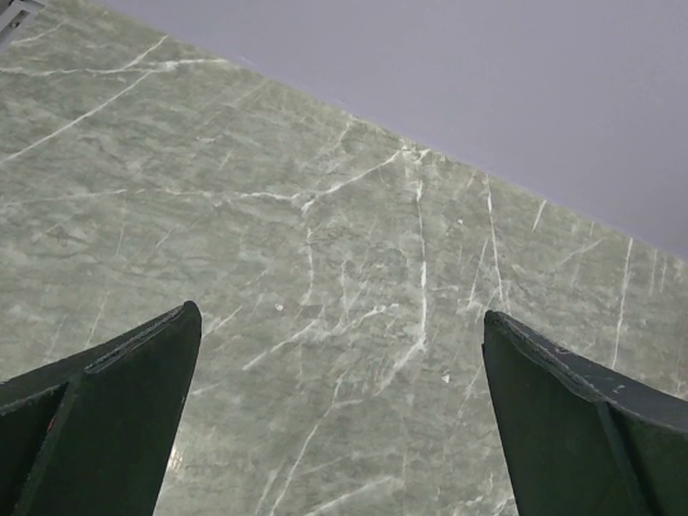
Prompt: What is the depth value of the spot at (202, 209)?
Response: In this image, the depth of the spot at (202, 209) is roughly 47.5 centimetres.

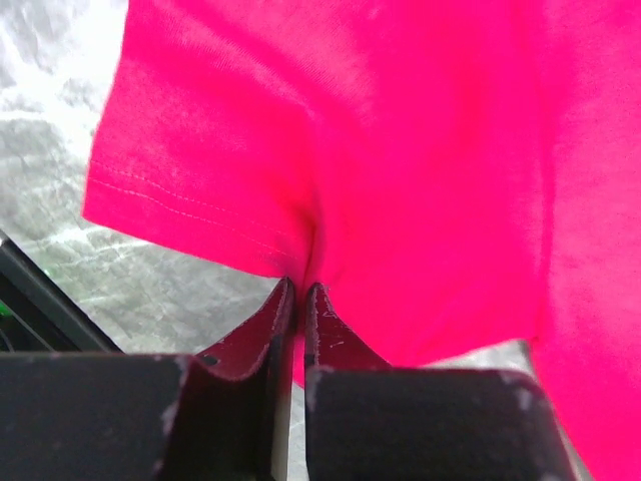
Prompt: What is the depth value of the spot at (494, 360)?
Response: In this image, the depth of the spot at (494, 360) is roughly 17.9 centimetres.

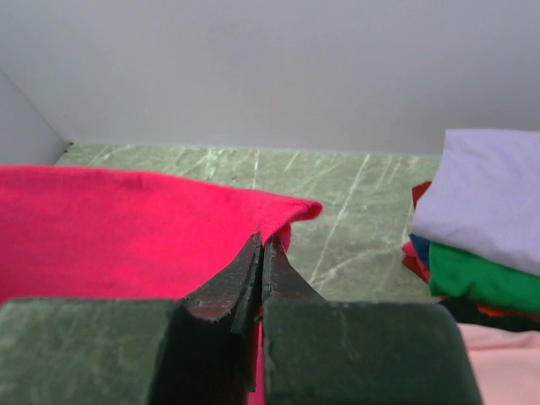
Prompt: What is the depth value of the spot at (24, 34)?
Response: In this image, the depth of the spot at (24, 34) is roughly 65.1 centimetres.

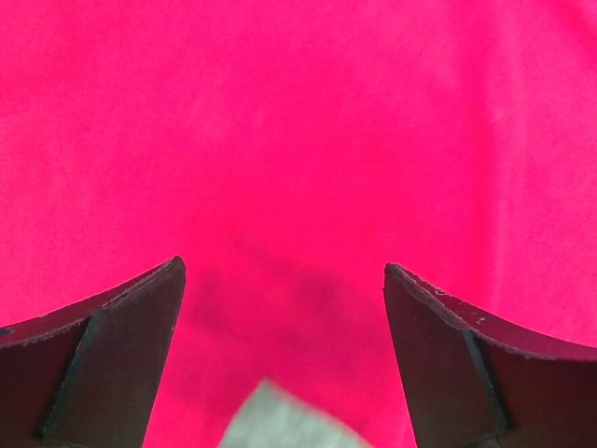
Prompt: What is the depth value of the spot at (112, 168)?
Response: In this image, the depth of the spot at (112, 168) is roughly 19.1 centimetres.

